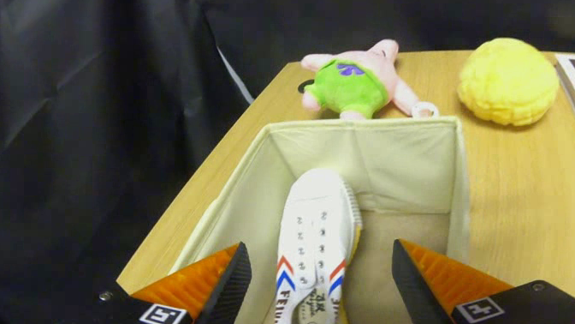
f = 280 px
The cream fabric storage box seen at x=414, y=155 lies at roughly 0.236 m from the camera.
Looking at pixel x=253, y=256 and pixel x=406, y=96, the camera sits closer to pixel x=253, y=256.
The camera's distance to pixel x=270, y=92 comes out to 0.762 m.
The camera's distance to pixel x=211, y=142 comes out to 1.039 m.
The estimated distance from pixel x=211, y=142 to the yellow fluffy ball seen at x=507, y=81 is 0.958 m.
